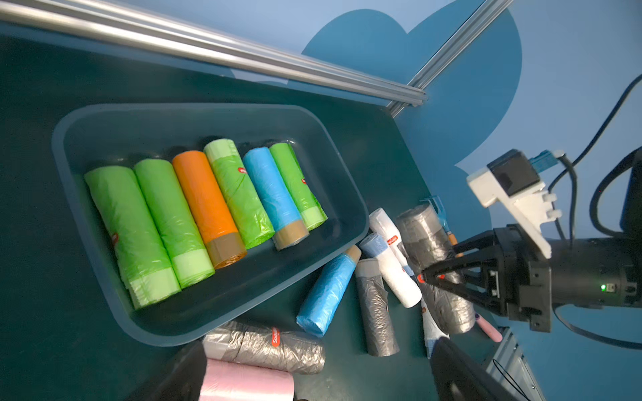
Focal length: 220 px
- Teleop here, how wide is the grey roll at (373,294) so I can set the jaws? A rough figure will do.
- 4 cm
